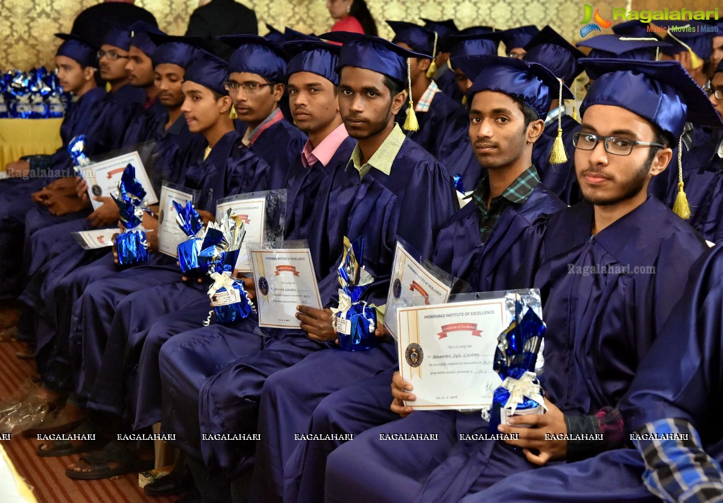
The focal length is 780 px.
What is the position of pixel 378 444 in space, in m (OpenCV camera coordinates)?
(0.05, 0.56, 2.27)

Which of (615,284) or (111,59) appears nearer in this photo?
(615,284)

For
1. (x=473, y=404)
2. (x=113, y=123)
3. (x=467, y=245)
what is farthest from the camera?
(x=113, y=123)

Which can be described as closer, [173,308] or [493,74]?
[493,74]

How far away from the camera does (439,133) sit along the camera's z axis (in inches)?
201

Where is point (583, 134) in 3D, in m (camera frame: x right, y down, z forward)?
(0.65, -0.34, 2.30)

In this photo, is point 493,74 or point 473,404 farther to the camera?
point 493,74

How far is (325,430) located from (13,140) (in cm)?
529

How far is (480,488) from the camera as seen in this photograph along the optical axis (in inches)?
79.8

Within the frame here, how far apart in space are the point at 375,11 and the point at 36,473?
5.92m

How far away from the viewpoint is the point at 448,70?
20.5ft

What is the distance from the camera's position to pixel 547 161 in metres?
4.13

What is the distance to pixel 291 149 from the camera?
4070mm

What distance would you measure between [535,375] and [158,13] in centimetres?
675

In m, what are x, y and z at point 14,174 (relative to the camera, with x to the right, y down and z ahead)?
(-2.68, -0.59, 6.05)

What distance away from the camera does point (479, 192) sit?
2.80m

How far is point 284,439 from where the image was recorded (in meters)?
2.71

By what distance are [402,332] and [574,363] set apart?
497 mm

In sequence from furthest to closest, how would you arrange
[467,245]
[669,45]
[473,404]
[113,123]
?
1. [113,123]
2. [669,45]
3. [467,245]
4. [473,404]

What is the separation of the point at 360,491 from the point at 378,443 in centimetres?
15

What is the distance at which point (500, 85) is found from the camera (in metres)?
2.75

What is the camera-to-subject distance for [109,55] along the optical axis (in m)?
5.92

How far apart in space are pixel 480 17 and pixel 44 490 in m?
6.56
